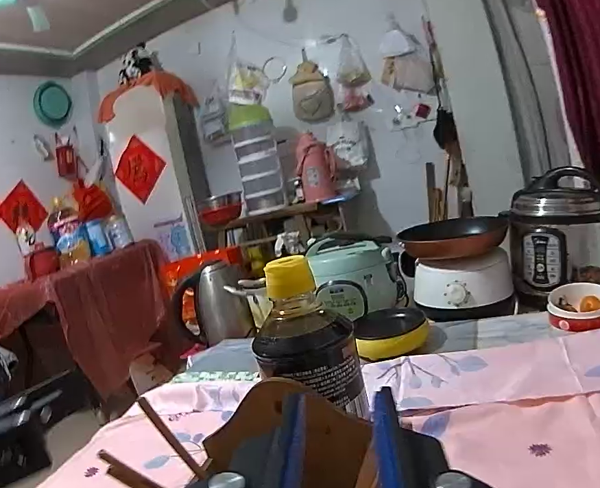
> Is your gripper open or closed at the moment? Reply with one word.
Open
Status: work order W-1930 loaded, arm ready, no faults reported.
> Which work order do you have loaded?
Work order W-1930
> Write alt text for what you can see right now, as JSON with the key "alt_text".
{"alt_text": "A home kitchen with a dark bottle, a kettle, cookers and pans on a table with a pink floral cloth, and red decorations on the far wall"}
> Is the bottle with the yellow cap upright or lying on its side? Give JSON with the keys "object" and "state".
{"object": "bottle with yellow cap", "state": "upright"}
> For this image, is the dark sauce bottle near 306,349 less than 0.1 meters away from the camera?
No.
